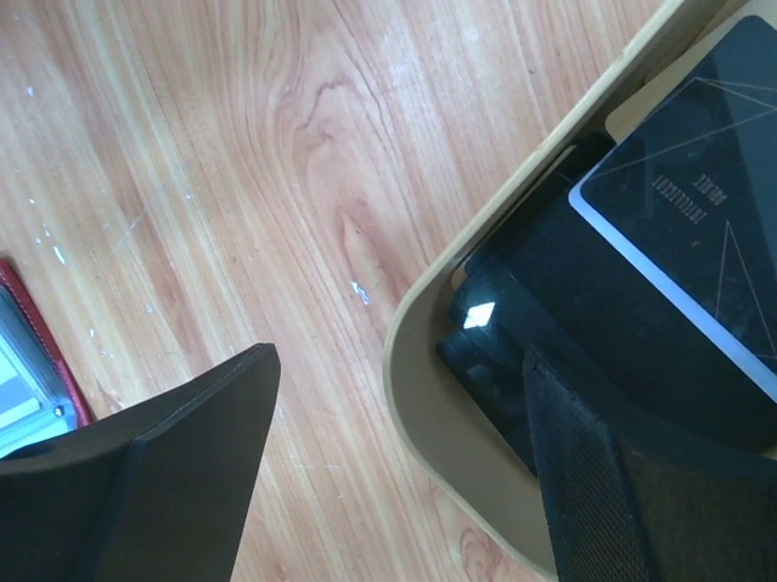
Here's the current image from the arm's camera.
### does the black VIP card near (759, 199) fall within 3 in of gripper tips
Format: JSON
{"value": false}

